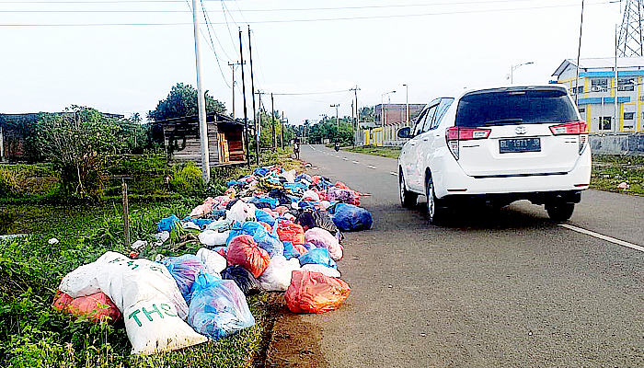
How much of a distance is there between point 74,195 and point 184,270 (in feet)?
54.3

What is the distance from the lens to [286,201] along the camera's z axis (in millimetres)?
11508

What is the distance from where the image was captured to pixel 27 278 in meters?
5.05

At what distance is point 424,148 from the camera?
10.3 metres

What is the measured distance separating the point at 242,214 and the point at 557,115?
15.3 feet

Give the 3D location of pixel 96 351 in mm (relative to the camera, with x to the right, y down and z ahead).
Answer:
(-1472, 1094, 4008)

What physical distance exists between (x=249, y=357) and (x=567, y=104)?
648 cm

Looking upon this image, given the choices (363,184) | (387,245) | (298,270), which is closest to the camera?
(298,270)

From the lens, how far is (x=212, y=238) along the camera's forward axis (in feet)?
23.8

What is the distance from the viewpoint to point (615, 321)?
4746 mm

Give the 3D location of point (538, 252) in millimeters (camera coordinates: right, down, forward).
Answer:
(2603, 823, 7387)

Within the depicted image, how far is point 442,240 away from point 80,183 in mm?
15423

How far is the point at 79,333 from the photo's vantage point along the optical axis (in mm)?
4168

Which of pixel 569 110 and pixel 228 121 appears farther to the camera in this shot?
pixel 228 121

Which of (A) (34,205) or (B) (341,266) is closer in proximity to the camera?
(B) (341,266)

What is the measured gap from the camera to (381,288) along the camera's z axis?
240 inches

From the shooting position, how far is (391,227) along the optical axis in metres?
9.88

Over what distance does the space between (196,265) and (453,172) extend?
4599 mm

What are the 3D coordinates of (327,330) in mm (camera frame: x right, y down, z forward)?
(40, 1166, 4887)

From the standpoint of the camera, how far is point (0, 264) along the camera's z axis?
4.87 m

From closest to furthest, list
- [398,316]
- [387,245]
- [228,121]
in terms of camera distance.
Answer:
[398,316] < [387,245] < [228,121]

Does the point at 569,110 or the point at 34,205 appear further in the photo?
the point at 34,205

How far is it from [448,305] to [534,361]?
1.37m
